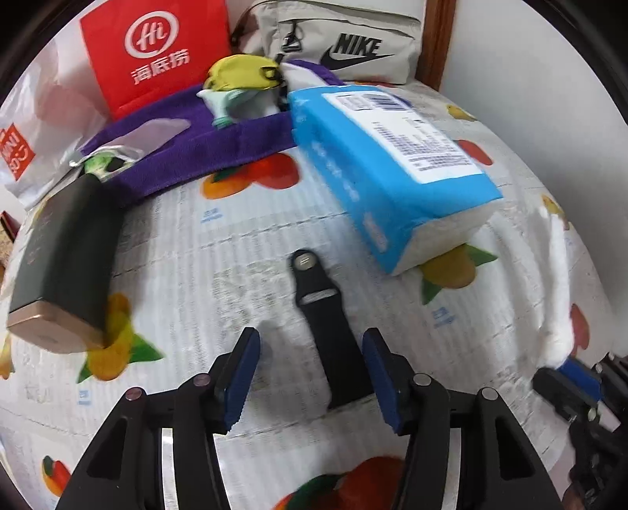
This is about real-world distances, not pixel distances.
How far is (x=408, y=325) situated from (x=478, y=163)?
0.752ft

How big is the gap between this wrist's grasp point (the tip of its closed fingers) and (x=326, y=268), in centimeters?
4.2

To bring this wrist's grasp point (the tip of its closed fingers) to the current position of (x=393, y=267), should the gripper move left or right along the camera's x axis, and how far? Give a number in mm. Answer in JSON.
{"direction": "right", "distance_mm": 46}

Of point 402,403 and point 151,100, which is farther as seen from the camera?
point 151,100

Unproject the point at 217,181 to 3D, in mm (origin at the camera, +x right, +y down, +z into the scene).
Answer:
(-78, -77, 182)

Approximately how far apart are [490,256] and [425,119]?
11.7cm

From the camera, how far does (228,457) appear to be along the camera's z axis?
9.2 centimetres

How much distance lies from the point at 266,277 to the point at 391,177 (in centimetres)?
9.0

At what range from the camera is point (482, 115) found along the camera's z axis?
0.374 metres

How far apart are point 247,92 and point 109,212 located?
15.5 centimetres

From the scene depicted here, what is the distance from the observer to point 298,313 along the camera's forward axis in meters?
0.132

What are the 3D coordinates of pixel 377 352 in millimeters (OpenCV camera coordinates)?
(29, 34, 96)

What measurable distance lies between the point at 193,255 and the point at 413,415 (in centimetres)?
15.3

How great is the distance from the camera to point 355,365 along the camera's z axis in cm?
11.7

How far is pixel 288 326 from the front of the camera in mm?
128

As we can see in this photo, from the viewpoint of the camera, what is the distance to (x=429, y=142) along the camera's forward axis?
0.400ft

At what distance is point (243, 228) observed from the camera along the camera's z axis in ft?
0.525

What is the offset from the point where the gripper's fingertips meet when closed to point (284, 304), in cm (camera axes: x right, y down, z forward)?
(-1.4, -1.7, 0.4)

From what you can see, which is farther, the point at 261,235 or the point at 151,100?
the point at 151,100

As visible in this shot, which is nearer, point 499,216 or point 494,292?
point 494,292

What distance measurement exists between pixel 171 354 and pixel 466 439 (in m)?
0.149

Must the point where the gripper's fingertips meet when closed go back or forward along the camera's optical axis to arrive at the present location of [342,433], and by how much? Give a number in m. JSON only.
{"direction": "back", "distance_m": 0.030}

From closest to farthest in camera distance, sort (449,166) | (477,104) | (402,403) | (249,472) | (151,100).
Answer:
1. (402,403)
2. (249,472)
3. (449,166)
4. (151,100)
5. (477,104)

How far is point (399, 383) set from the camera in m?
0.075

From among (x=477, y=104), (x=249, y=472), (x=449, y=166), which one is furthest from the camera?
(x=477, y=104)

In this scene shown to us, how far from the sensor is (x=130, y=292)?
136 millimetres

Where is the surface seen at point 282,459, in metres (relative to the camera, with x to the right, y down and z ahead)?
(-0.014, 0.093, 0.094)
